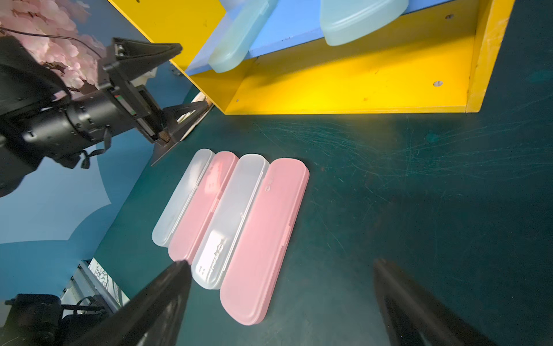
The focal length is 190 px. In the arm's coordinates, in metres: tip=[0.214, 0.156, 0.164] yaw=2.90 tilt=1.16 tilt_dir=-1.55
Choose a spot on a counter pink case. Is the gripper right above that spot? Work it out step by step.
Counter pink case: pixel (256, 262)
Going straight down, the gripper lands at: (358, 296)
Gap right in the image ≈ -0.124 m
Gap up in the image ≈ 0.038 m
Image right, in the arm's axes = (cos(yaw), sin(yaw)) = (cos(2.90), sin(2.90)) = (-0.971, 0.239)
Image up, in the arm's axes = (-sin(yaw), cos(yaw)) = (-0.239, -0.971)
Move = gap right * image right + gap up * image up = -0.124 * (-0.971, 0.239) + 0.038 * (-0.239, -0.971) = (0.111, -0.067) m
Target = tip + move = (0.214, 0.156) + (0.111, -0.067) = (0.325, 0.089) m
Distance to move = sqrt(0.111^2 + (-0.067)^2) = 0.130 m
Lined up (within 0.02 m)? 0.130 >= 0.02, so no
